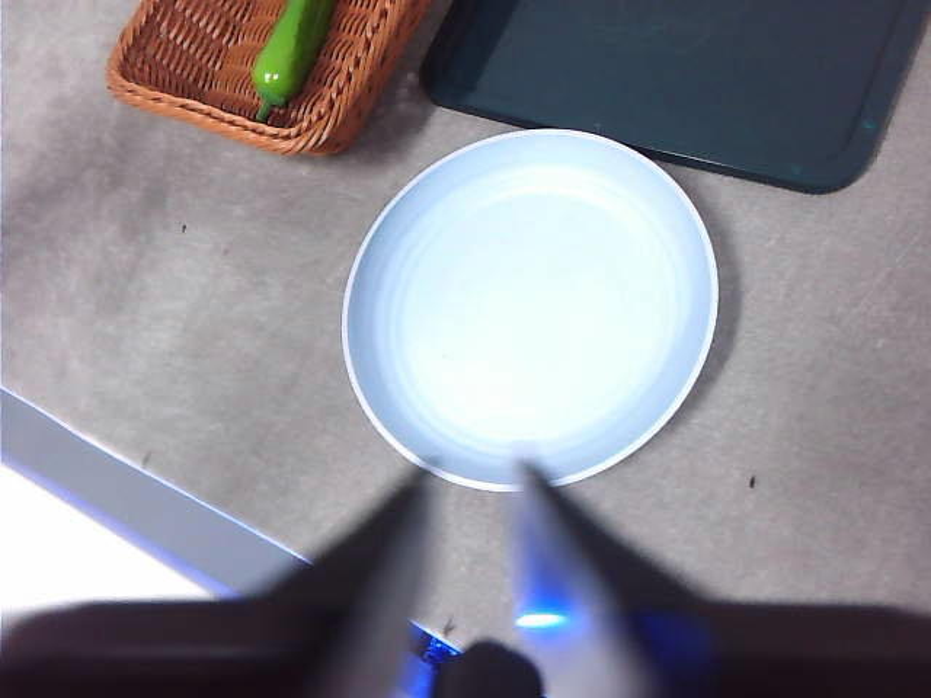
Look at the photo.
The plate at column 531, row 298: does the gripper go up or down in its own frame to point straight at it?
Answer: down
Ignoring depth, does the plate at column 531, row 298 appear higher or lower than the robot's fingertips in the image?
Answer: higher
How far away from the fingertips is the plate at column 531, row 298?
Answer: 251mm
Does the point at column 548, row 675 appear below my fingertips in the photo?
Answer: yes
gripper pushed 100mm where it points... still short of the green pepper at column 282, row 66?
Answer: yes
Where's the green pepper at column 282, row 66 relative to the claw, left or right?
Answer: left
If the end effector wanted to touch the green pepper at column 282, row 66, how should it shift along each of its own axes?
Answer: left: 126mm, then up: 87mm, then forward: 359mm
